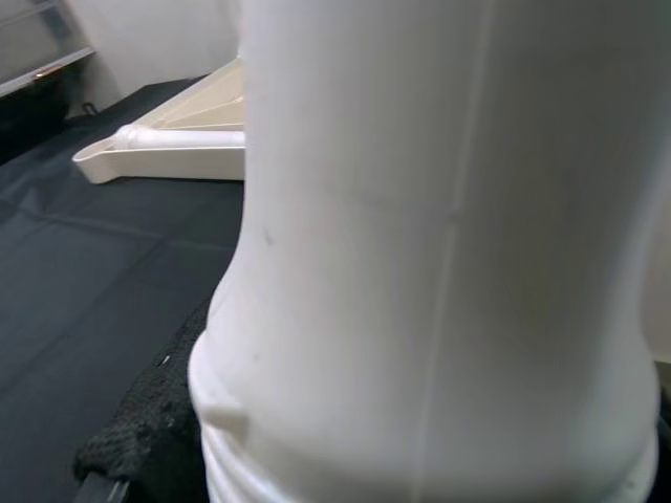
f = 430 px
Which one is less deep in the scene, the surface at 104,243 or the surface at 59,422?

It's the surface at 59,422.

Can you tell how far the surface at 549,390 is from the camera?

About 0.072 m.

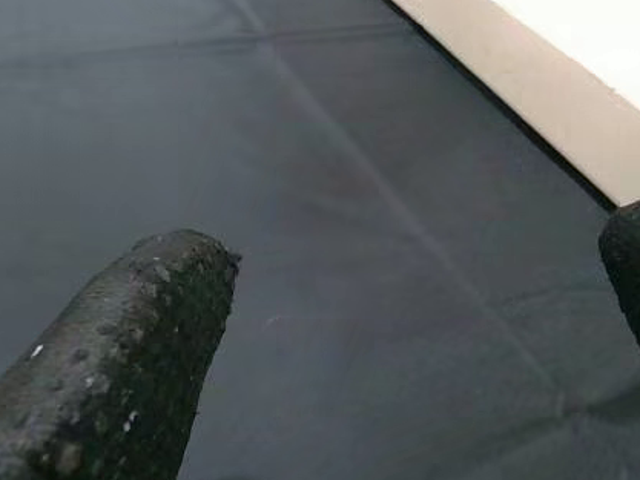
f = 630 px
Which one is less deep in the scene, the surface at 74,252 or the surface at 272,476?

It's the surface at 272,476.

Can you tell how far the surface at 375,154 is from the camera?

About 0.229 m.

